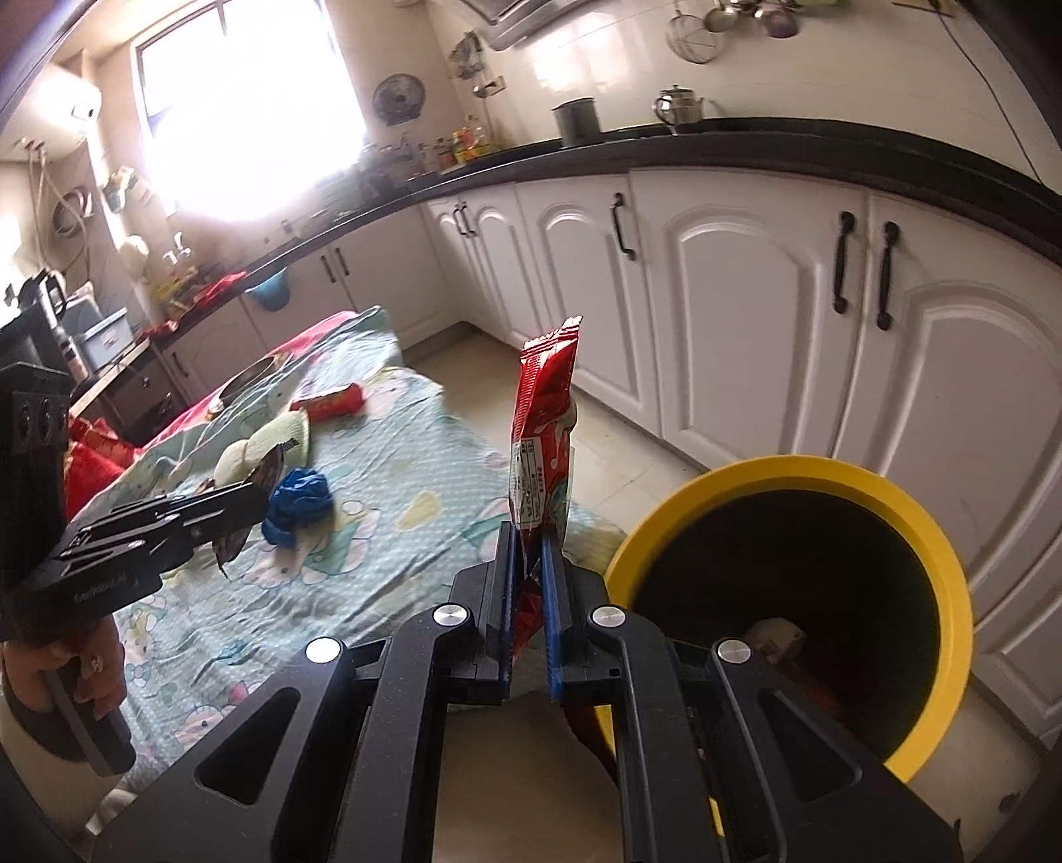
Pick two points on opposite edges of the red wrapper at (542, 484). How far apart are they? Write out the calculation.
Physical span ≈ 1.8 cm
Edge pixels: (510, 482), (568, 487)
Span in pixels = sqrt((568 - 510)^2 + (487 - 482)^2) = 58 px
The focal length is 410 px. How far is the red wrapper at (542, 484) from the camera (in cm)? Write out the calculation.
Distance = focal length * physical span / span in pixels = 410 * 1.8 / 58 = 12.7 cm
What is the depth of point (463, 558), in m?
0.23
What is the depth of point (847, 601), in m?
0.26
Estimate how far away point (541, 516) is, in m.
0.12
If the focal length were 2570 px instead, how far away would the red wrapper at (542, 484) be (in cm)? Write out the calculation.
Distance = focal length * physical span / span in pixels = 2570 * 1.8 / 58 = 79.8 cm
